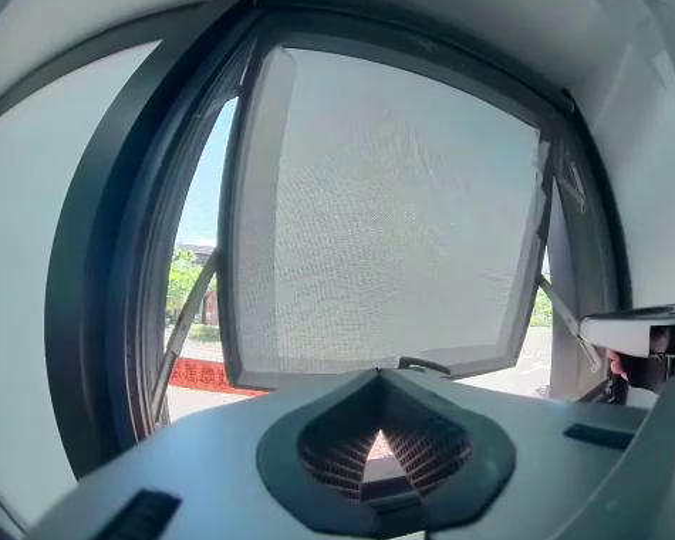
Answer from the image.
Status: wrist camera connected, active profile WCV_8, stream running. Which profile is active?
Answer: WCV_8
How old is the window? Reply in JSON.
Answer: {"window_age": null, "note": "can't tell from the photo"}
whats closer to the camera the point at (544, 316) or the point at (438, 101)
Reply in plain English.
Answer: The nearer one is the point at (438, 101).
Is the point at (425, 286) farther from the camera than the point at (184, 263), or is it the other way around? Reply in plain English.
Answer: the point at (425, 286)
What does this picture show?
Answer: A wide-angle view past a grey gripper toward a dark-framed window propped open, with a pale mesh-like covering over it and bright daylight outside.
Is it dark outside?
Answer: No, it is bright daylight outside.
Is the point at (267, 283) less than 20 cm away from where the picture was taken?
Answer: No
